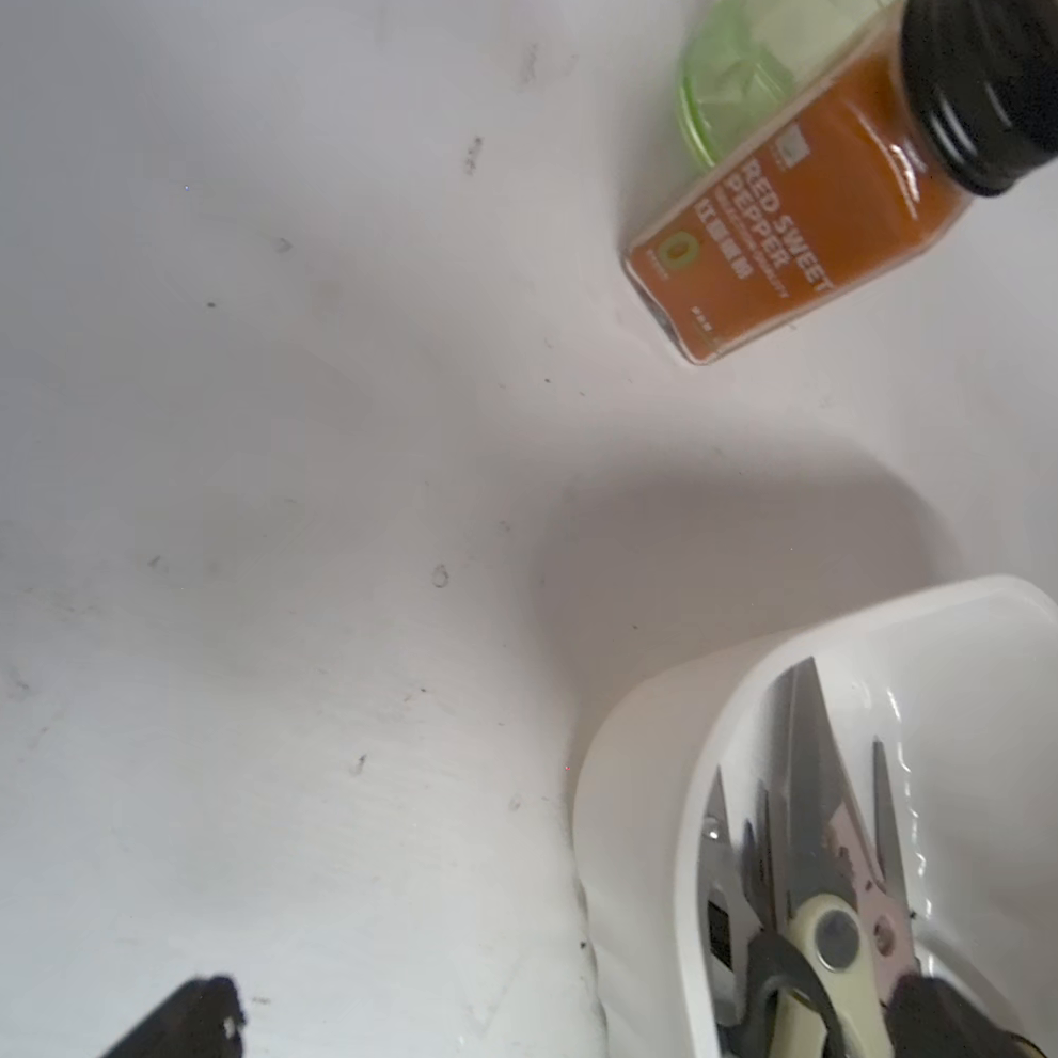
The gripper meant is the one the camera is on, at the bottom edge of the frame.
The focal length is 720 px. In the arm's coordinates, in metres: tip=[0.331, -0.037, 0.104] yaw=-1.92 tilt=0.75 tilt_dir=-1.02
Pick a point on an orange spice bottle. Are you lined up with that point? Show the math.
Orange spice bottle: at (807, 198)
Where the gripper would land, going straight down: (375, 853)
Error right in the picture ≈ 0.079 m
Error up in the picture ≈ 0.144 m
Picture right, in the arm's axes = (cos(yaw), sin(yaw)) = (cos(-1.92), sin(-1.92)) = (-0.342, -0.940)
Picture up, in the arm's axes = (-sin(yaw), cos(yaw)) = (0.940, -0.342)
Move = error right × picture right + error up × picture up = 0.079 × (-0.342, -0.940) + 0.144 × (0.940, -0.342) = (0.108, -0.124) m
New position = tip + move = (0.331, -0.037) + (0.108, -0.124) = (0.439, -0.161) m
Length of the move = √(0.108² + (-0.124)²) = 0.164 m
Lined up (within 0.02 m)? 0.164 ≥ 0.02, so no
